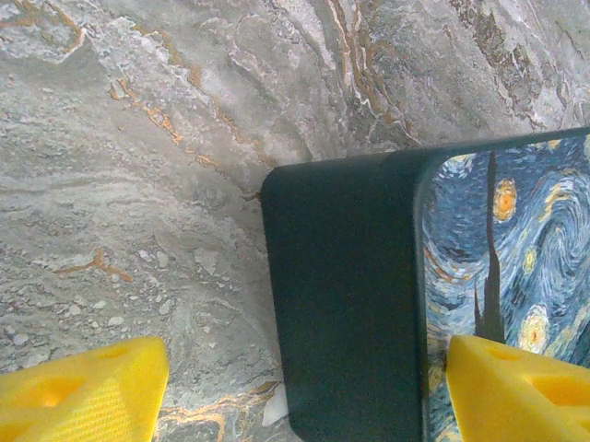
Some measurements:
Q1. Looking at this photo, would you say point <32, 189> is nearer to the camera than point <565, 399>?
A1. nope

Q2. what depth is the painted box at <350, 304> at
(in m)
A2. about 0.105 m

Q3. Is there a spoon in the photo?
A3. No, there is no spoon in view.

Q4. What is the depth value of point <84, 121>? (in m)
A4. about 0.106 m

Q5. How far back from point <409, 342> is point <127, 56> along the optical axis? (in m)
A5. about 0.023 m

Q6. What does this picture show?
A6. A dark box-like object with a swirling blue and yellow night-sky painting on one face sits on a grey, stone-patterned surface, with two yellow gripper fingers at the bottom of the view.

